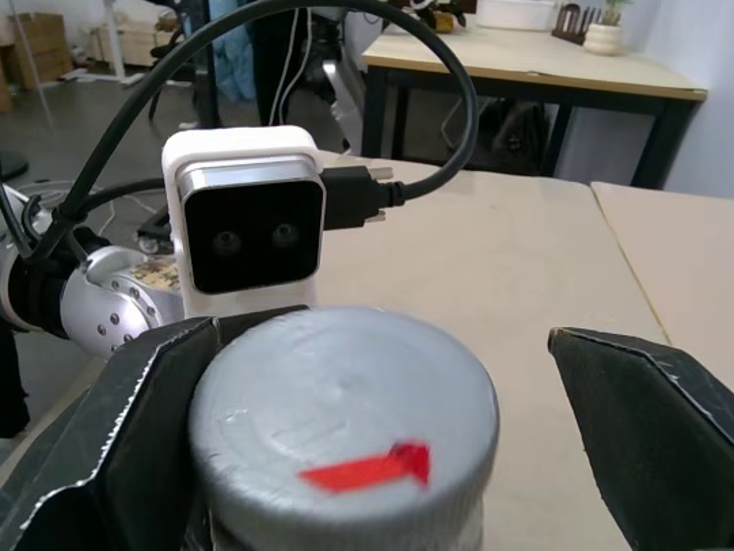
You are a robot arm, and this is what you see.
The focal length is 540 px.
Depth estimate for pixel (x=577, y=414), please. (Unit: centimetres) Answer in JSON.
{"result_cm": 9.1}
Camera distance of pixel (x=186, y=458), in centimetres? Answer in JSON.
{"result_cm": 7.3}
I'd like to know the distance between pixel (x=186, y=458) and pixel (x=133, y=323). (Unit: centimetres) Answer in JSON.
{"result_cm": 17.6}
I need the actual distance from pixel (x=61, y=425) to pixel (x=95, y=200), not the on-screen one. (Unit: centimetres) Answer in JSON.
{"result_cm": 14.3}
